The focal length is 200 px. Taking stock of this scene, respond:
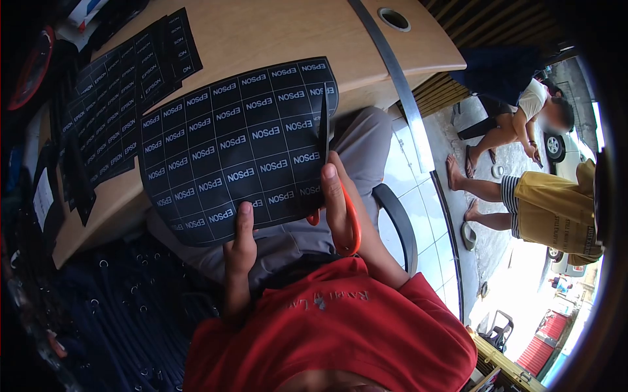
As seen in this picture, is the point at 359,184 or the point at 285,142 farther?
the point at 359,184

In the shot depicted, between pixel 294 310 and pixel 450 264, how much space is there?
53.32 inches

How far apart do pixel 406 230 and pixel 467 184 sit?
1.002m

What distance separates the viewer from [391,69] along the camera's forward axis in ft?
0.764

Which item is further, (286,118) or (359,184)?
(359,184)

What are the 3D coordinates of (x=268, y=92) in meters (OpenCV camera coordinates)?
(-0.042, -0.130, 0.220)

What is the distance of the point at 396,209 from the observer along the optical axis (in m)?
0.445

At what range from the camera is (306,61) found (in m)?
0.224

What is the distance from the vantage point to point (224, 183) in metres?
0.221

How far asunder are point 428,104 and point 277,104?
2.968 feet

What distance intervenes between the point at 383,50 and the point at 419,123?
0.422 feet

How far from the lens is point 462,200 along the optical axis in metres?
1.092

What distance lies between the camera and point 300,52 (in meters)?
0.225

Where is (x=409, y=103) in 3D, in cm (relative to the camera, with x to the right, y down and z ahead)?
(15.6, -13.7, 23.8)

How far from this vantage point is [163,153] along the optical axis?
21.8 centimetres

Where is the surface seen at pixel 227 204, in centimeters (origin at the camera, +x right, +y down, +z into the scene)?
(-9.0, 0.9, 23.0)

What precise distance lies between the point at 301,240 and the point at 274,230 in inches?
3.14

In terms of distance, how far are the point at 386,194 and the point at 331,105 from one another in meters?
0.296

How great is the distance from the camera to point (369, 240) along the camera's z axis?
0.244 meters

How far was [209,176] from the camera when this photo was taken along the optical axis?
21.8cm
